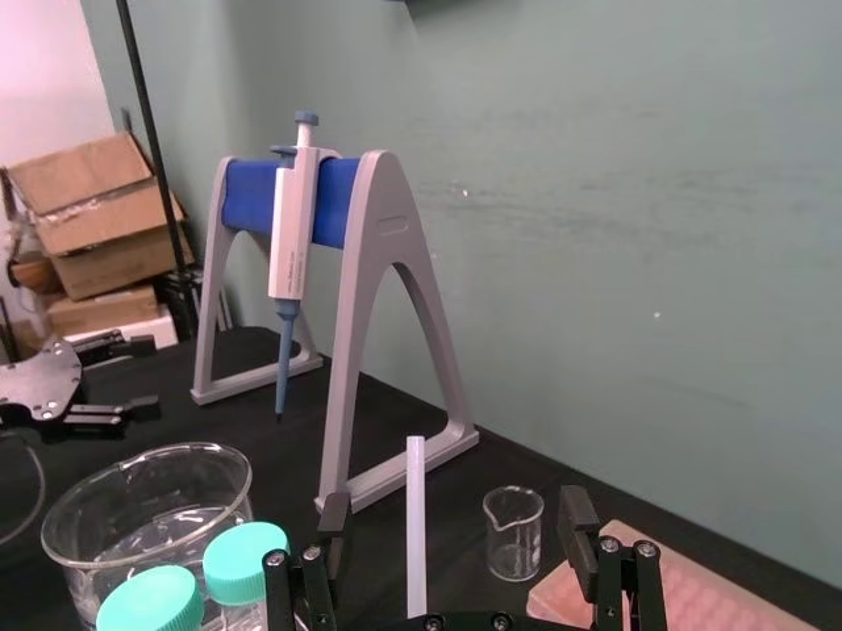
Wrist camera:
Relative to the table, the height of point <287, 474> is 0.0 cm.
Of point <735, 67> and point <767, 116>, point <735, 67> is higher.
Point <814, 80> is 30.5 cm above the table.
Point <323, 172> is 25.6 cm above the table.
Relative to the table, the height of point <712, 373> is 0.0 cm.
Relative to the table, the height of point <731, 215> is 18.3 cm.
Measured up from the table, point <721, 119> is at 27.7 cm.
